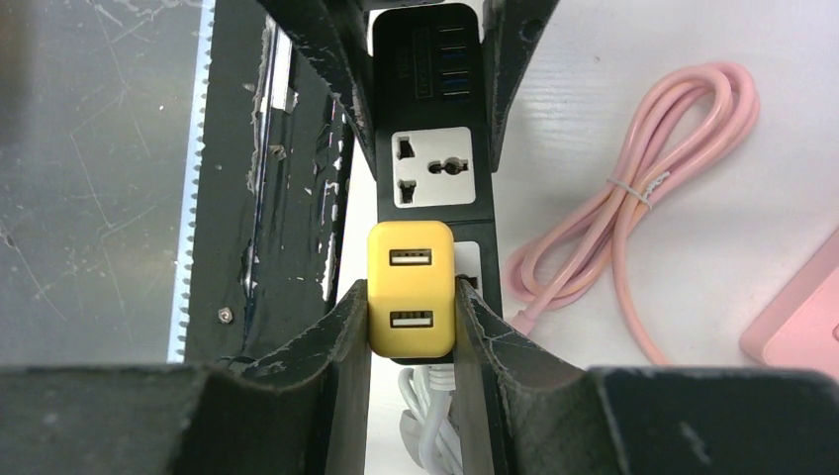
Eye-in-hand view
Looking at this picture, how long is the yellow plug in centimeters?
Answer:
That's around 3.9 centimeters.
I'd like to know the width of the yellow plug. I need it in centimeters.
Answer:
roughly 2.5 centimeters
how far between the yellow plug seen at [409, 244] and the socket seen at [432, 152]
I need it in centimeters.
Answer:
Roughly 6.8 centimeters.
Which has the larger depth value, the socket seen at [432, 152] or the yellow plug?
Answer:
That's the socket.
